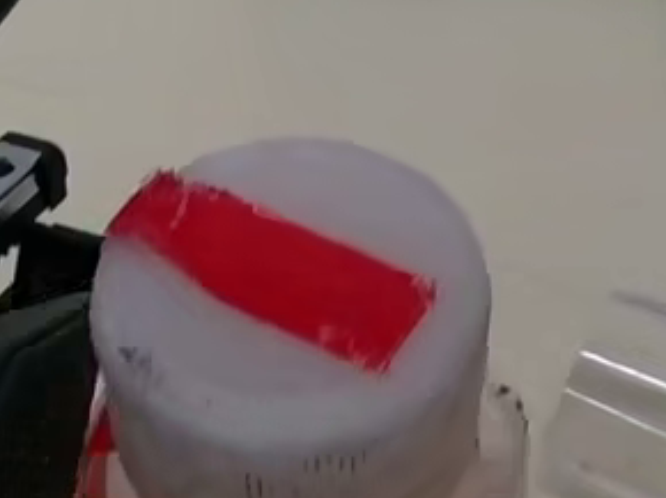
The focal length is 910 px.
Compare the spot at pixel (x=559, y=446) with the spot at pixel (x=180, y=223): which one is closer to the camera? the spot at pixel (x=180, y=223)
I'd like the distance from the camera to the cap near (x=290, y=317). Answer in millimetres. 90mm
I'm wondering how far the cap near (x=290, y=317) is from the spot at pixel (x=180, y=223). Answer in millimetres. 17mm
